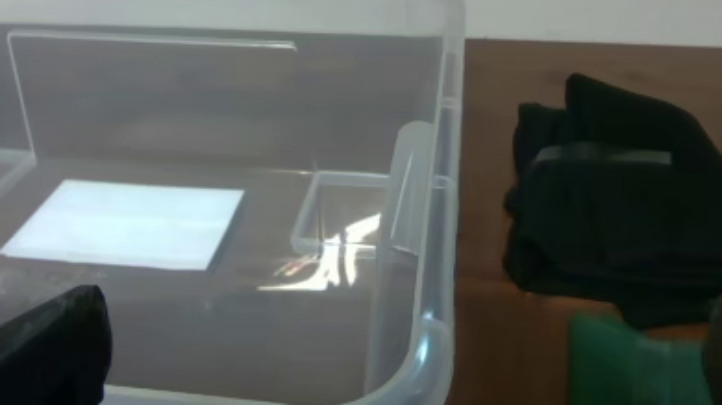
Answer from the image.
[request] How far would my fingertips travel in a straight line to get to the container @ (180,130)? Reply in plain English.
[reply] roughly 34 centimeters
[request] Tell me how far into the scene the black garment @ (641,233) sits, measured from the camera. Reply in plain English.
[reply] Around 31 centimeters.
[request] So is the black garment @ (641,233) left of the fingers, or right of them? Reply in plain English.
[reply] Right, I think.
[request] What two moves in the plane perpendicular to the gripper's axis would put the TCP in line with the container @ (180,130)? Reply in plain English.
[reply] You'd move 15 centimeters left and 10 centimeters down.
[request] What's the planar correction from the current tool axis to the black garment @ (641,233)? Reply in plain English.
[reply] You'd move 12 centimeters right and 11 centimeters down.
